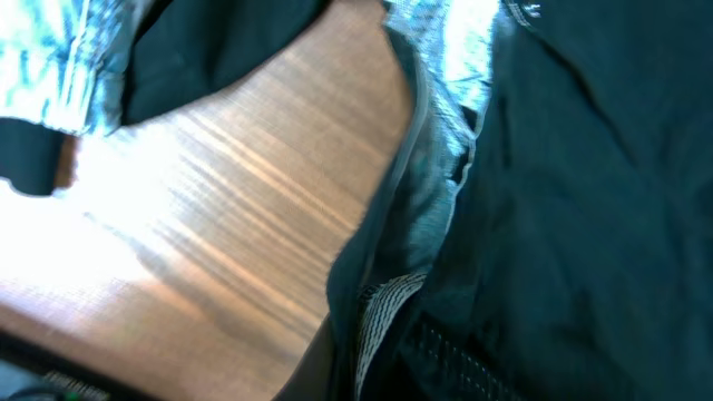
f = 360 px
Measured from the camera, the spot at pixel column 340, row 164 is 10.2 inches away.
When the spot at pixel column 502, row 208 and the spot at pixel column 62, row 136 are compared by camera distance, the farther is the spot at pixel column 502, row 208.
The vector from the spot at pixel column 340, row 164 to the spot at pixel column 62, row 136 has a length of 7.1 inches.
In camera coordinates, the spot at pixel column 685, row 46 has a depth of 9.9 inches.
